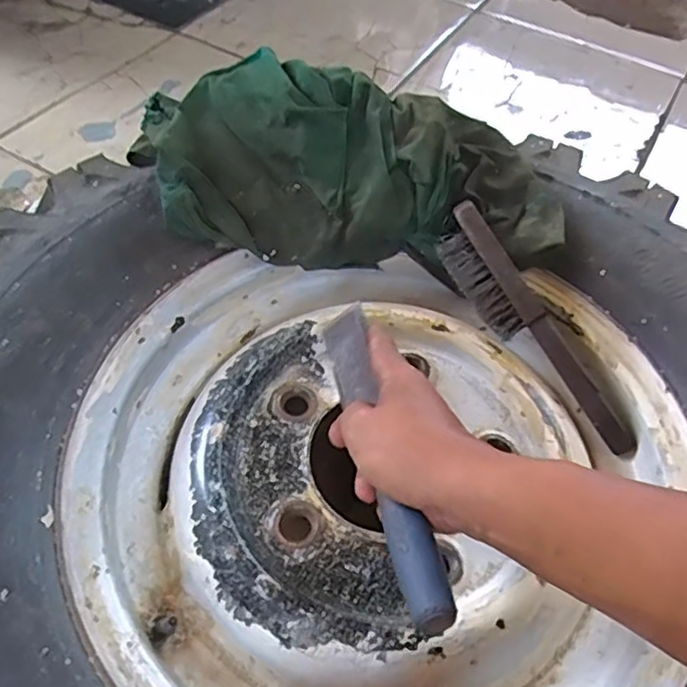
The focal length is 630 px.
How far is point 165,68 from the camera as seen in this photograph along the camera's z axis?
1031 millimetres

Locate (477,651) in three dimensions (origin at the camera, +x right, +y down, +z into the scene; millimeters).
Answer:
(81, 186, 380)

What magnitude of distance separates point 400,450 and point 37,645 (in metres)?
0.224

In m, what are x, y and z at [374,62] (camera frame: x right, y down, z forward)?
(0.053, -0.479, 1.071)

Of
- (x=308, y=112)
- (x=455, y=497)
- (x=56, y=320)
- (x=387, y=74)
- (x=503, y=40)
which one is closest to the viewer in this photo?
(x=455, y=497)

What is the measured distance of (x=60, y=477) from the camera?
41.5cm

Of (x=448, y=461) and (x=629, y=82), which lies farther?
(x=629, y=82)

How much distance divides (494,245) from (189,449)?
0.290m

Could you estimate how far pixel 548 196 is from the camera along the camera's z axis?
54.8 centimetres

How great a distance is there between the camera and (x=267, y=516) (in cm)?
43.5

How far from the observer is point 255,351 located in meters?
0.497

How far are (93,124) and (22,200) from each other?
0.175 m

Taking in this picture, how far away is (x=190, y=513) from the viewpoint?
42.6 centimetres

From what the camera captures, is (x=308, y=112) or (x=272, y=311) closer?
(x=308, y=112)

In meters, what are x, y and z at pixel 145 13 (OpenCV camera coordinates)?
(-0.362, -0.603, 1.146)

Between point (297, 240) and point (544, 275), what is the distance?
8.51 inches

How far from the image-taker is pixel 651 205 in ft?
1.909

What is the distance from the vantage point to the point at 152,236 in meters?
0.518

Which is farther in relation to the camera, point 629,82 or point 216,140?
point 629,82

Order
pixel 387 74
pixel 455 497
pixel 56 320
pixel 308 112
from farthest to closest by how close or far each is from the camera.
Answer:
pixel 387 74
pixel 308 112
pixel 56 320
pixel 455 497

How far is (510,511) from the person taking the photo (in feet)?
1.006

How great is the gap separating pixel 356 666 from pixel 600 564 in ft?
0.548

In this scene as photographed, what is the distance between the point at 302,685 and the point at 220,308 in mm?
298
